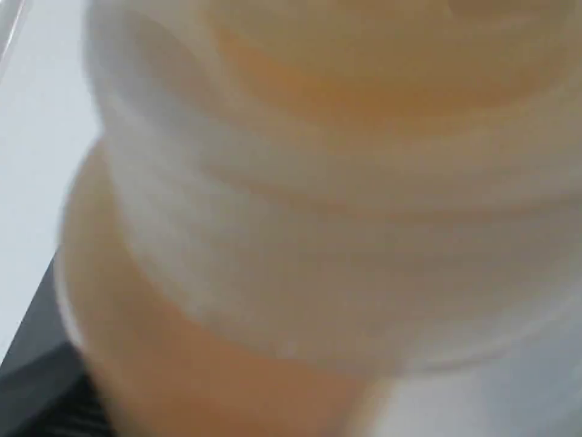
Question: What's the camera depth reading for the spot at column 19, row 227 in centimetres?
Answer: 48.5 centimetres

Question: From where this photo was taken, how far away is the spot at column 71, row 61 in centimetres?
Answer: 38.8 centimetres

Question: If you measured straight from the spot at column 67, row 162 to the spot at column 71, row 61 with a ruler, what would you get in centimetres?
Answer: 11.2 centimetres

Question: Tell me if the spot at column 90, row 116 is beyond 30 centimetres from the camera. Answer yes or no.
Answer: Yes

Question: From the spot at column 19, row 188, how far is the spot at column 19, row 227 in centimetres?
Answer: 5.4 centimetres

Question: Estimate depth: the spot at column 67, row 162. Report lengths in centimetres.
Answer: 47.4 centimetres

